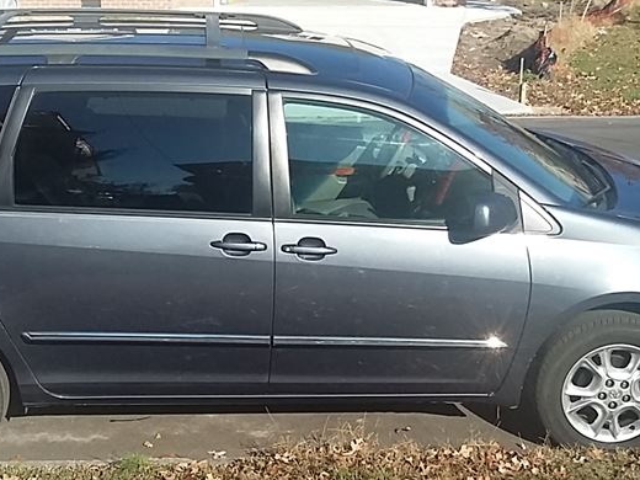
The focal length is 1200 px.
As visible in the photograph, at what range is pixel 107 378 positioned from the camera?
5300 mm

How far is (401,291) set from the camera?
5186mm

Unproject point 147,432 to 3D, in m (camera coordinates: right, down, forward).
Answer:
(-0.82, 0.92, 5.69)

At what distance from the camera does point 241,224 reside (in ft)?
16.9

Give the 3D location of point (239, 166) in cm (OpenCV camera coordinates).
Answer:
(-35, -32, 522)

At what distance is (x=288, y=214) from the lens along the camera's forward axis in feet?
17.0

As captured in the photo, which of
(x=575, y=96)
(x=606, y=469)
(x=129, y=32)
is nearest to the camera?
(x=606, y=469)

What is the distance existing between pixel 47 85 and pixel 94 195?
53cm

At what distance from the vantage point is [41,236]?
5.13 meters

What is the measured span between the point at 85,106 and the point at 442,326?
6.01 feet

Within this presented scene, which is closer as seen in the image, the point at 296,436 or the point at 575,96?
the point at 296,436

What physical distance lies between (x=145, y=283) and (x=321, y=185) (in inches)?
34.4

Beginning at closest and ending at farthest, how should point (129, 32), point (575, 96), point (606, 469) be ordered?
point (606, 469)
point (129, 32)
point (575, 96)

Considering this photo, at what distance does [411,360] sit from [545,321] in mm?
603

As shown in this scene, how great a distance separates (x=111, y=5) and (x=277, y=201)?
19.2 meters

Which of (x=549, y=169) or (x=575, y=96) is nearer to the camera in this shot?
(x=549, y=169)

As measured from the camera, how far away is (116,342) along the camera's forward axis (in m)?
5.23

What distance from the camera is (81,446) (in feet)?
18.1

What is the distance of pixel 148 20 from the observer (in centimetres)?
643

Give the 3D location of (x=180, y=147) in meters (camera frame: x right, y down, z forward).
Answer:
(-0.61, -0.41, 5.25)

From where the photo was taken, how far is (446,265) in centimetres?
519

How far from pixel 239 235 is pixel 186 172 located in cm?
37
